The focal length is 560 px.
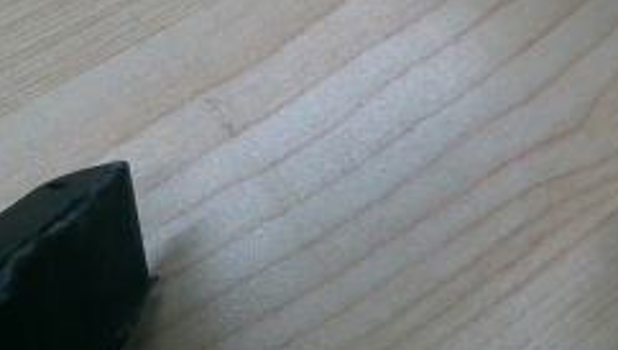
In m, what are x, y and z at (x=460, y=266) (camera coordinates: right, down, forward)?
(0.026, 0.016, 0.093)

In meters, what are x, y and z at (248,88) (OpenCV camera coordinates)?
(-0.011, -0.017, 0.112)

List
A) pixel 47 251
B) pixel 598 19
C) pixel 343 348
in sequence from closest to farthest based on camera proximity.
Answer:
pixel 47 251, pixel 343 348, pixel 598 19

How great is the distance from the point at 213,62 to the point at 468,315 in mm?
70

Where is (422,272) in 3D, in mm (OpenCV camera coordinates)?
(20, 17, 93)

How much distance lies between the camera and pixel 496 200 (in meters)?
0.10

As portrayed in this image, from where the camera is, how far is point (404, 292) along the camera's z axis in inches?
3.63

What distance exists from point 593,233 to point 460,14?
0.173ft

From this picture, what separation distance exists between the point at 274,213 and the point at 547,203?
0.162 feet

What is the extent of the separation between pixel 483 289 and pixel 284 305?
34 mm

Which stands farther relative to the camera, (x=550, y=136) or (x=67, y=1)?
(x=67, y=1)

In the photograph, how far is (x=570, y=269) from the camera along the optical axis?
0.09m

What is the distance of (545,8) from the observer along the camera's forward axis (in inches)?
4.45

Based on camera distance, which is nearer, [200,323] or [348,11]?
[200,323]

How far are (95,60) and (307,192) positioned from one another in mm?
53

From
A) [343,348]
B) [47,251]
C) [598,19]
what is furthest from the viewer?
[598,19]

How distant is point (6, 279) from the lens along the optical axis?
0.06 meters

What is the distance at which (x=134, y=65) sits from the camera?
118 millimetres

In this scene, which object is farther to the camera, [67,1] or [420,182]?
[67,1]

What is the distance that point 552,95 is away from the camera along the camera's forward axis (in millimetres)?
104

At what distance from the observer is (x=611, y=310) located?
8.7cm

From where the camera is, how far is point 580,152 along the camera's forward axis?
99 mm
